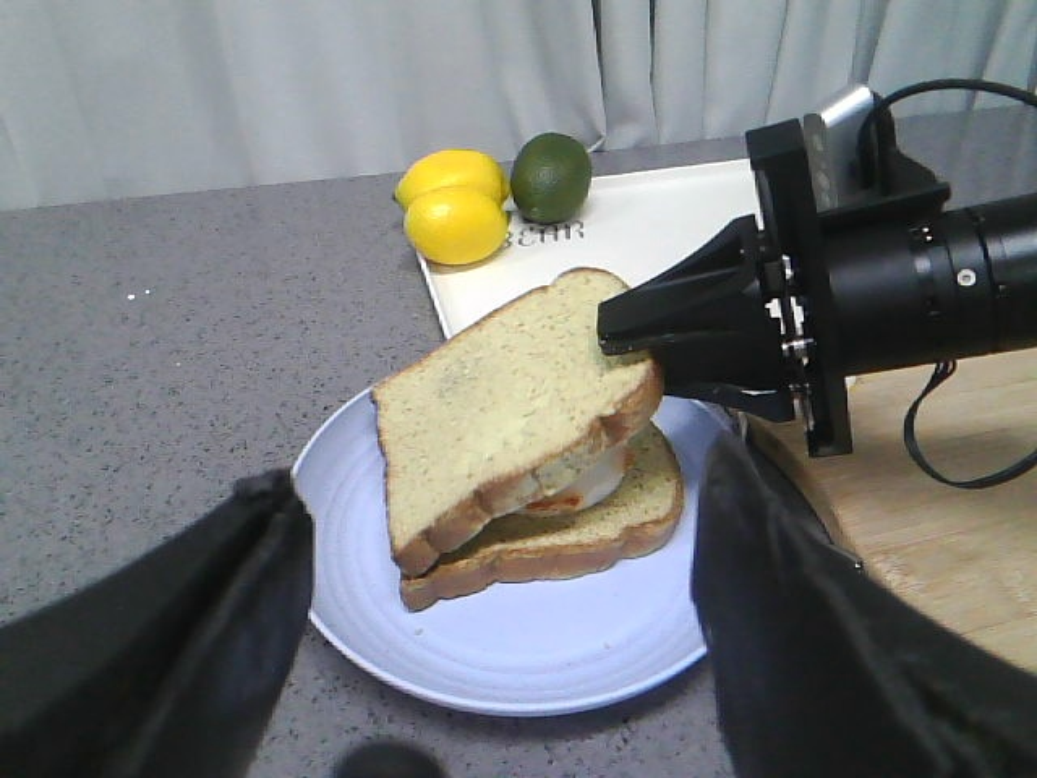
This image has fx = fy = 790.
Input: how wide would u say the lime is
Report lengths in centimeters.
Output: roughly 6.4 centimetres
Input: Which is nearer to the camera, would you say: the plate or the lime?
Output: the plate
